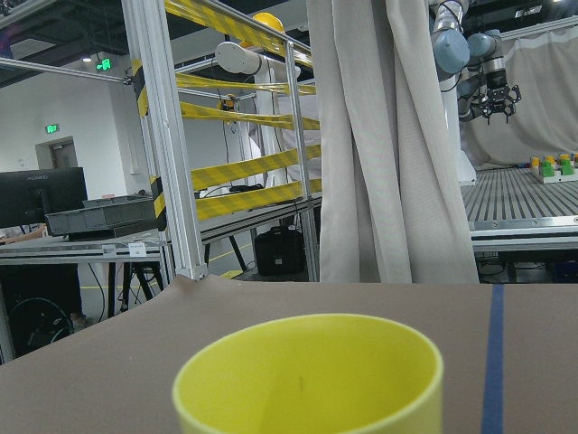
Is the point at (334, 208) nearer than 62 cm to the camera or not? Yes or no?
Answer: no
I'd like to know which is nearer the camera: the point at (158, 344) or the point at (212, 404).
Answer: the point at (212, 404)
Range to the point at (284, 210)?
Answer: ~209.6 cm
Is it the case that the point at (420, 185) is closer to the camera than the point at (60, 372)? Yes or no?
Answer: no
How far back from the lens is the point at (427, 364)?
Answer: ~12.1 cm
